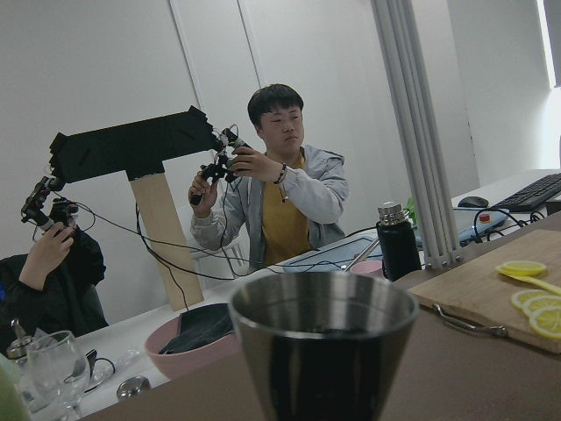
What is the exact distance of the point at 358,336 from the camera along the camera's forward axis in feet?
0.26

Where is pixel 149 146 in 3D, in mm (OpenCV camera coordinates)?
(-361, -184, 1120)

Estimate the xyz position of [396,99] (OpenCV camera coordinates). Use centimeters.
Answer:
(19.5, -19.1, 68.8)

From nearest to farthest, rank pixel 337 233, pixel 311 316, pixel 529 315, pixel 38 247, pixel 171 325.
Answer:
pixel 311 316 < pixel 529 315 < pixel 171 325 < pixel 38 247 < pixel 337 233

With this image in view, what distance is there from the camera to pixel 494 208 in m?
1.21

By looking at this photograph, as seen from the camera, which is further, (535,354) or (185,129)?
(185,129)

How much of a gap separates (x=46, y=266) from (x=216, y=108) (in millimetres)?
1671

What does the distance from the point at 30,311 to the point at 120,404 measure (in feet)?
2.02

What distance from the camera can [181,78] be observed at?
242.7 cm

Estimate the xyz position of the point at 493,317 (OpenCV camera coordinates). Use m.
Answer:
(0.267, 0.132, 0.510)

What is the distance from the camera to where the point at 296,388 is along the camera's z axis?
0.289 ft

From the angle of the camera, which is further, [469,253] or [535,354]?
[469,253]

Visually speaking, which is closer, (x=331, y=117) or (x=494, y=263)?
(x=494, y=263)

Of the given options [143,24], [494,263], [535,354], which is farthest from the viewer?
[143,24]

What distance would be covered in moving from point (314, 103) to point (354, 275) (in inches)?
111.08

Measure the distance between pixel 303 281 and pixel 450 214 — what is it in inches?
26.58

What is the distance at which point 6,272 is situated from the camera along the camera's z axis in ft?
4.14

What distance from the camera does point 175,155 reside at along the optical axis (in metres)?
1.15

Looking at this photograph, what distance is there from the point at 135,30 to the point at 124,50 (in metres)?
0.14

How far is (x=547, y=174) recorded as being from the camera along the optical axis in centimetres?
169.0

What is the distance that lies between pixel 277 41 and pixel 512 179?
1.69 meters

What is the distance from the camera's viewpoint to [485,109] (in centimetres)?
251.9

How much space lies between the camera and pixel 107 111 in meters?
2.27
